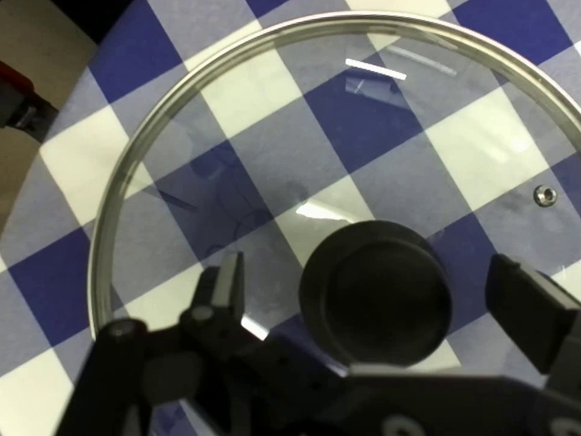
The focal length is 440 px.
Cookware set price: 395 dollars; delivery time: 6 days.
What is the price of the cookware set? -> The cookware set costs 395 dollars.
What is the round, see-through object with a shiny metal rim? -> A glass pot lid
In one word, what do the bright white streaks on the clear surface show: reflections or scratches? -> Reflections
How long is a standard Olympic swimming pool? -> 50 metres
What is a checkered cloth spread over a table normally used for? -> Covering and protecting the table
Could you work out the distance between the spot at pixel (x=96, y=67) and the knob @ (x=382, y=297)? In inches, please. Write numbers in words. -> Seven inches.
